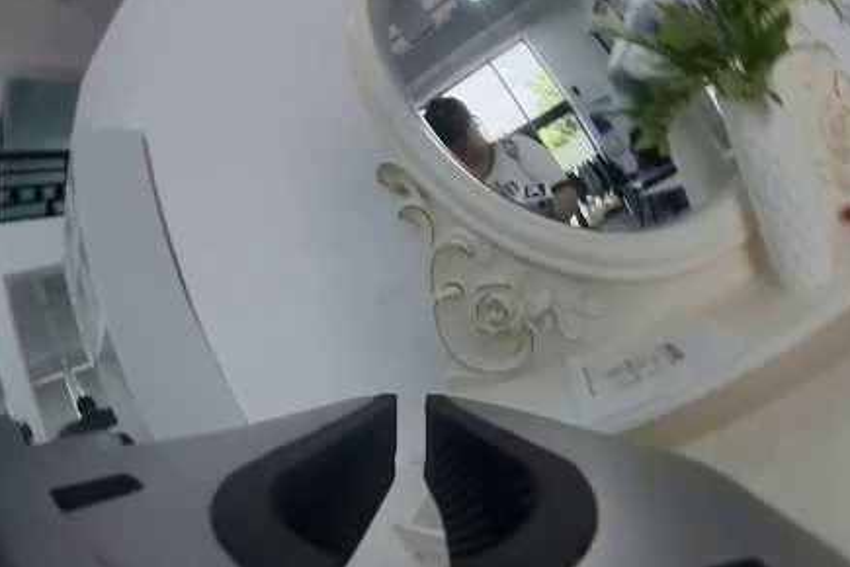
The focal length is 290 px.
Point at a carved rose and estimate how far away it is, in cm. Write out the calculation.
Pixel: (497, 305)
Endpoints: (473, 309), (524, 309)
Apparent size = 524 − 473 = 51 px
Real size ≈ 5.9 cm
Depth = focal length × real size / apparent size = 290 × 5.9 / 51 = 33.5 cm
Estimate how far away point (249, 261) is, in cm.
59.3
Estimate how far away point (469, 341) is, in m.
0.36
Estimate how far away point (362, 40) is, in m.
0.35
